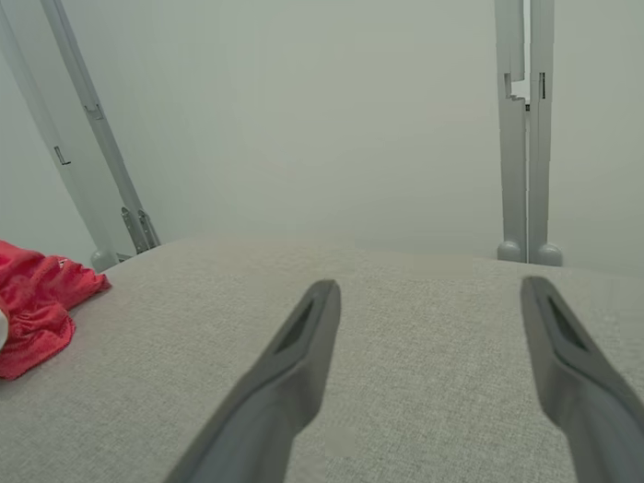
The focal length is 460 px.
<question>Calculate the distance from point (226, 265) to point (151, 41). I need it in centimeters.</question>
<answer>roughly 70.2 cm</answer>
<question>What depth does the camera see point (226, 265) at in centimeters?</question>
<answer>54.5 cm, roughly.</answer>
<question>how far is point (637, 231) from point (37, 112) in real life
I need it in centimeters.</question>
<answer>About 105.7 cm.</answer>
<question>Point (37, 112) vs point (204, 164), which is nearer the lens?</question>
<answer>Point (37, 112) is closer to the camera.</answer>
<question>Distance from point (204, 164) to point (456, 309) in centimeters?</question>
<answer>Estimated: 87.1 cm.</answer>
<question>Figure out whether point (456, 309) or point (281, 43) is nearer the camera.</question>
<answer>Closer: point (456, 309)</answer>
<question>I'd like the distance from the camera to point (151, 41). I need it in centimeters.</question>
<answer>103.4 cm, roughly.</answer>
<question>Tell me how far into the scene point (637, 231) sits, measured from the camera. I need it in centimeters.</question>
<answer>Estimated at 58.2 cm.</answer>
